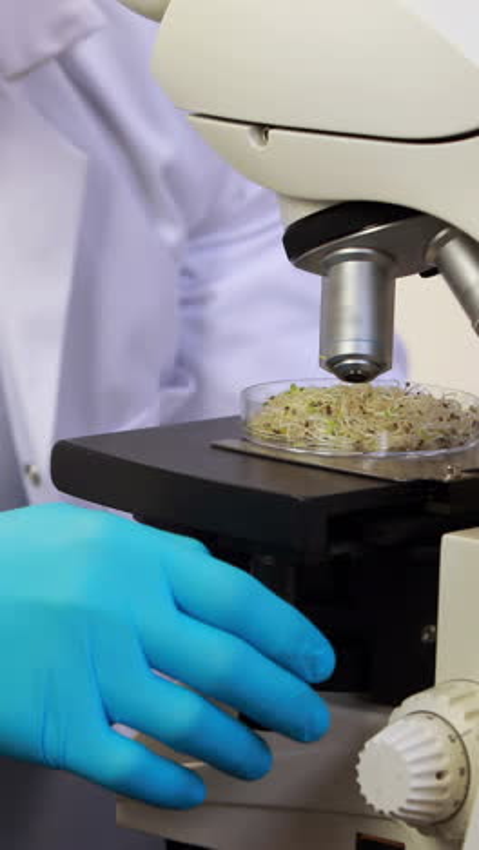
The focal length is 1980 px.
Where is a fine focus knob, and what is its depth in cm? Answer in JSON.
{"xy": [416, 770], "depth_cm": 54.8}
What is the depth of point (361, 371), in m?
0.60
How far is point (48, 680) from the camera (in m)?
0.60
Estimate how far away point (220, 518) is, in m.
0.62
